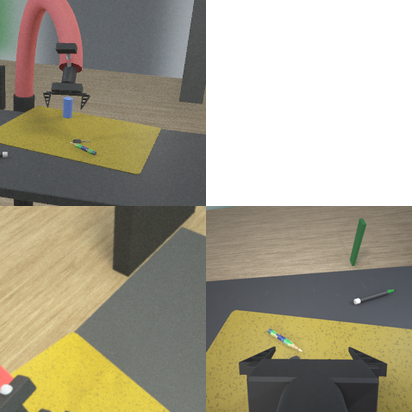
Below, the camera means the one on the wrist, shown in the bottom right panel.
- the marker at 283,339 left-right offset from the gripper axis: 6.9 centimetres to the left.
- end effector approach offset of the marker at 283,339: 10.8 centimetres.
